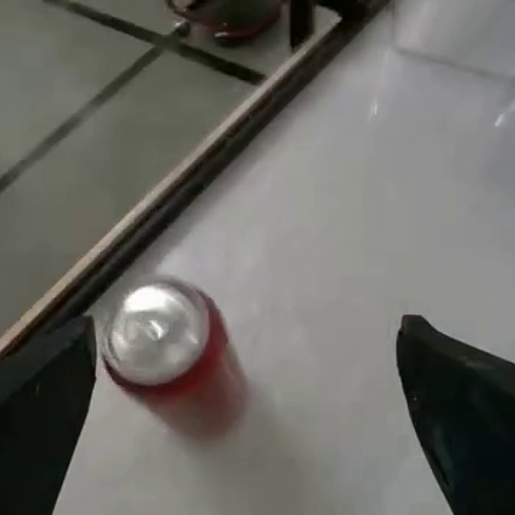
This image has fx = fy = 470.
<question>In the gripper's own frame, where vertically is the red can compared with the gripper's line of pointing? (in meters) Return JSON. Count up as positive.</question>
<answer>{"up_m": -0.064}</answer>
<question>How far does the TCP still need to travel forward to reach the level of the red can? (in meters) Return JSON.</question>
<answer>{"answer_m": 0.090}</answer>
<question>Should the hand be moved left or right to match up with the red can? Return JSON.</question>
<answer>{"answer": "left"}</answer>
